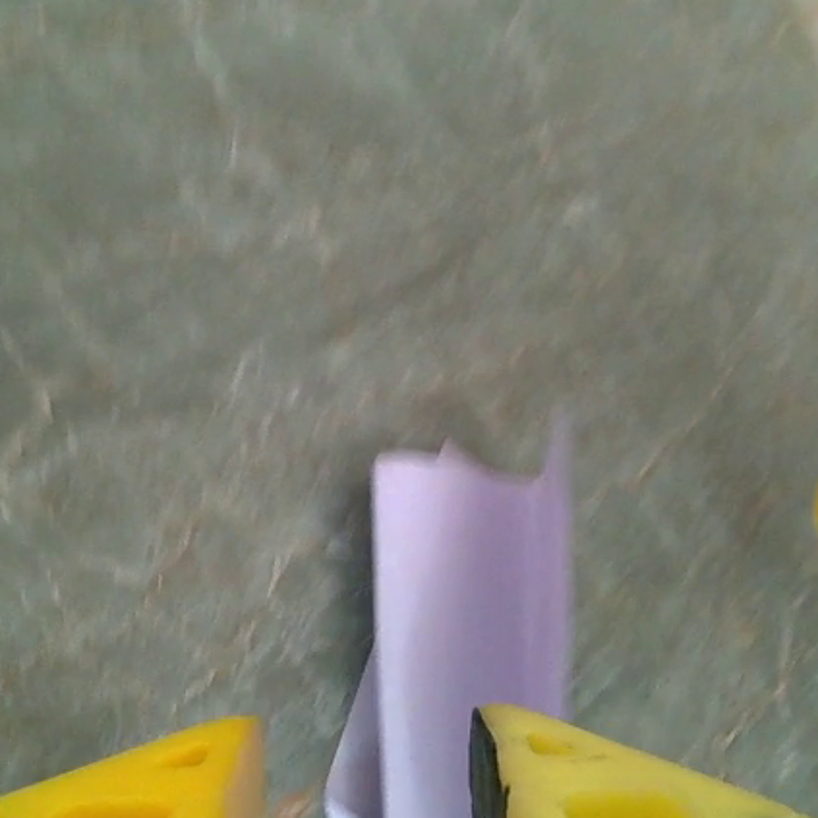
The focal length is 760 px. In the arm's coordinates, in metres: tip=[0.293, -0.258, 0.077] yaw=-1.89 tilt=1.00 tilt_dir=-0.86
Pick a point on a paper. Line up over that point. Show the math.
Paper: pixel (472, 540)
Where the gripper would land: (163, 747)
Error right in the picture ≈ 0.075 m
Error up in the picture ≈ 0.049 m
Picture right, in the arm's axes = (cos(yaw), sin(yaw)) = (cos(-1.89), sin(-1.89)) = (-0.314, -0.949)
Picture up, in the arm's axes = (-sin(yaw), cos(yaw)) = (0.949, -0.314)
Move = error right × picture right + error up × picture up = 0.075 × (-0.314, -0.949) + 0.049 × (0.949, -0.314) = (0.023, -0.087) m
New position = tip + move = (0.293, -0.258) + (0.023, -0.087) = (0.316, -0.345) m
Length of the move = √(0.023² + (-0.087)²) = 0.090 m
Lined up to begin with (within 0.02 m)? 0.090 ≥ 0.02, so no
